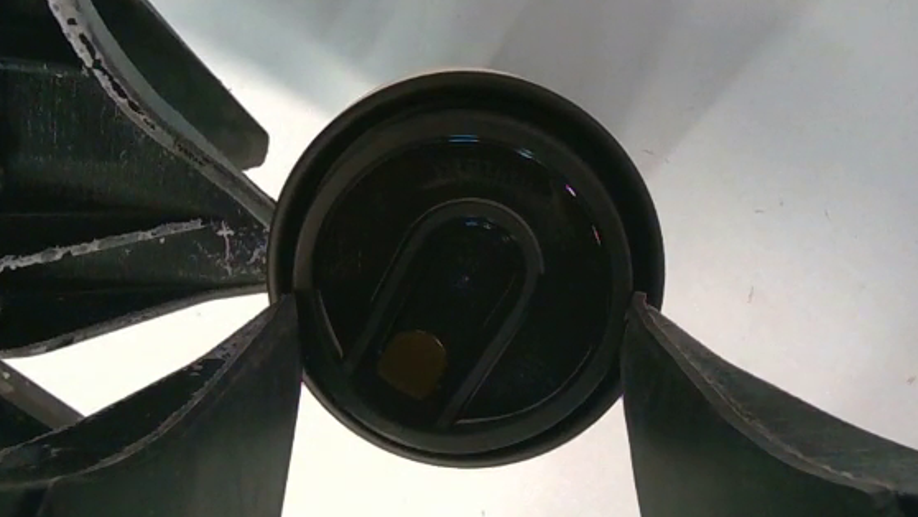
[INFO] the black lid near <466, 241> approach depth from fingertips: 0.010 metres
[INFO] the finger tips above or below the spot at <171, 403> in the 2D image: above
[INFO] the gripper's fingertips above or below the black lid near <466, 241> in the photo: below
